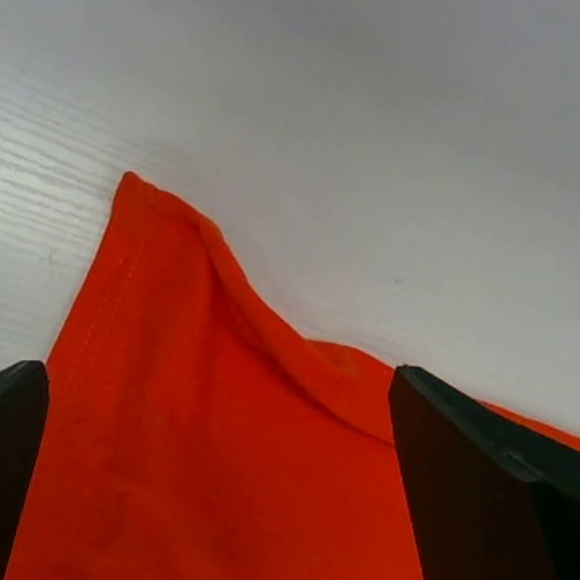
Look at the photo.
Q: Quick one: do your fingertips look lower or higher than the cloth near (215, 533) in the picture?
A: Higher.
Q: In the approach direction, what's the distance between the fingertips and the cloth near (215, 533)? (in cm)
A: 1.7 cm.
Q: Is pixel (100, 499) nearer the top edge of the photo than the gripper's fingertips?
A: No.
